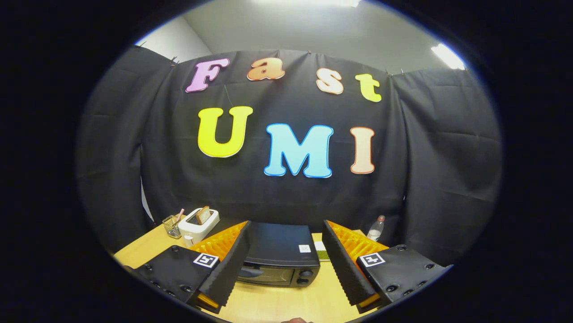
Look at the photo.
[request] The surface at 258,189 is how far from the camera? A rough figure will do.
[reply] The surface at 258,189 sits about 27 inches away.
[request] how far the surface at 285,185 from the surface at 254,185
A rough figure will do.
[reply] It comes to 6 inches.
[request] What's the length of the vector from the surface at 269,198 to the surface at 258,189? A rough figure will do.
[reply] 3 inches or so.
